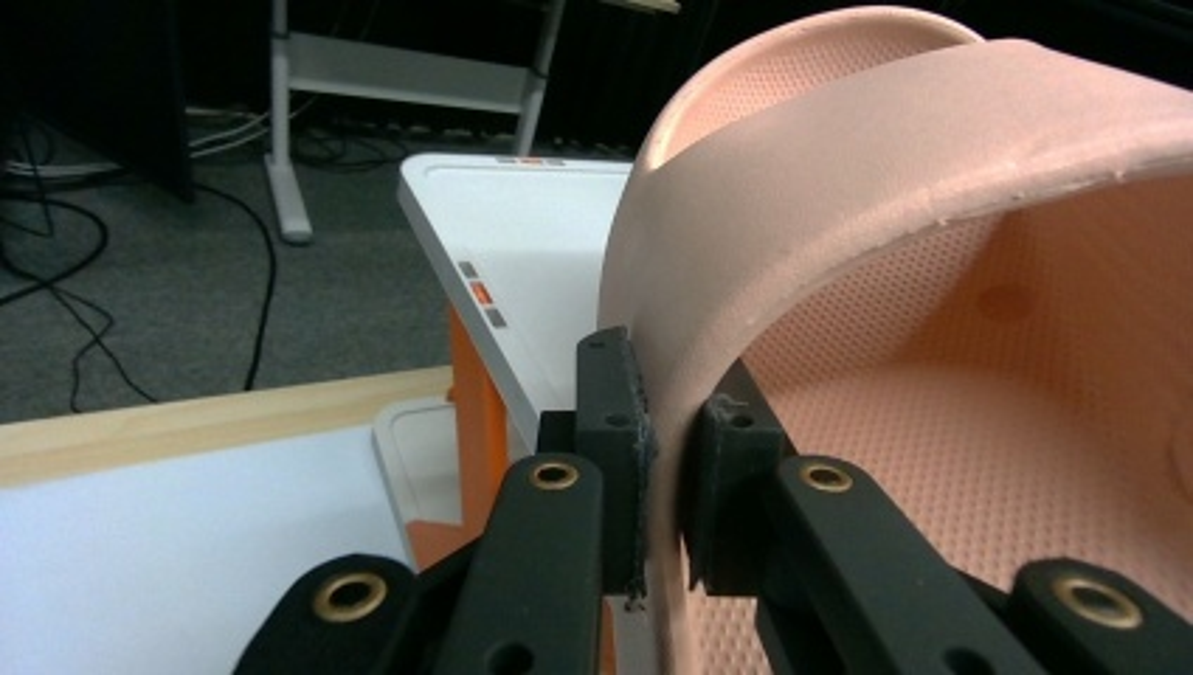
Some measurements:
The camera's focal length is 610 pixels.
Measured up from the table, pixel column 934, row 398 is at 8 inches.
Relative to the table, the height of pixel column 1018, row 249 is 10 inches.
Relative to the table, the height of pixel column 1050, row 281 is 9 inches.
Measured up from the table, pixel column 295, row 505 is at 0 inches.
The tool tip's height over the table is 9 inches.
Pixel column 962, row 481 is 8 inches above the table.
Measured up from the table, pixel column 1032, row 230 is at 10 inches.
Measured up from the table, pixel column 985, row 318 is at 9 inches.
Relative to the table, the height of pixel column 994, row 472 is 8 inches.
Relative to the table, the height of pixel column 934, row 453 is 8 inches.
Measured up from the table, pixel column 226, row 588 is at 0 inches.
